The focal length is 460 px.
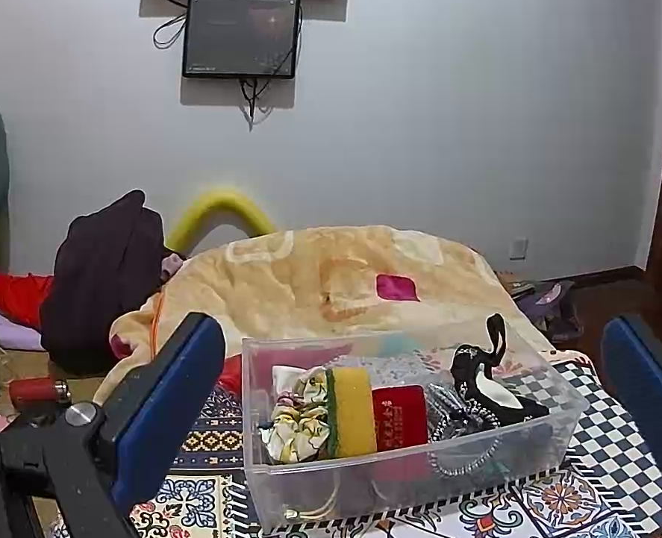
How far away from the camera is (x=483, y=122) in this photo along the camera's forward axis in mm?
1713

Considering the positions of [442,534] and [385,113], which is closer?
[442,534]

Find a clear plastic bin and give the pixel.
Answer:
[295, 485]

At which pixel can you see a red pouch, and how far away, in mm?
[400, 418], 332 mm

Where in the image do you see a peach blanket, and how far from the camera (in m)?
[333,280], 0.912 m

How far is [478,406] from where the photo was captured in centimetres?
33.5

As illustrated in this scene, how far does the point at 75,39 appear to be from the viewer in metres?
1.32

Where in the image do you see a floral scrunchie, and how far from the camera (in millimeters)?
[295,421], 333 millimeters

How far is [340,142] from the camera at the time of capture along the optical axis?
164.9cm

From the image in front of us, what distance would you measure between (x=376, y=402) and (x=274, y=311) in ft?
1.79

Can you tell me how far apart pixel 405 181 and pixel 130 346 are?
1302 millimetres

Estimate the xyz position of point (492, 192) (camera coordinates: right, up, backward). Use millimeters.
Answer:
(685, 319, -1842)

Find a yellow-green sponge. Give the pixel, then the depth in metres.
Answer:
(351, 410), 0.291 metres

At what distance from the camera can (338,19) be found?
147.2cm

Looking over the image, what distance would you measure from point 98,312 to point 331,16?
1260 millimetres

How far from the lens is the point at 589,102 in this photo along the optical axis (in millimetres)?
1765

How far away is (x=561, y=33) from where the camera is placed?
1.61 meters

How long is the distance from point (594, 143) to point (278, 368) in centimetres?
204.1

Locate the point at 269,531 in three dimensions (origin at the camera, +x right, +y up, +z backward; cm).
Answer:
(-5.3, -19.5, -29.8)

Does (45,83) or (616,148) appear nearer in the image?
(45,83)

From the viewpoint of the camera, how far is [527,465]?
322mm

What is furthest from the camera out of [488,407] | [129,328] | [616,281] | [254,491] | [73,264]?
[616,281]
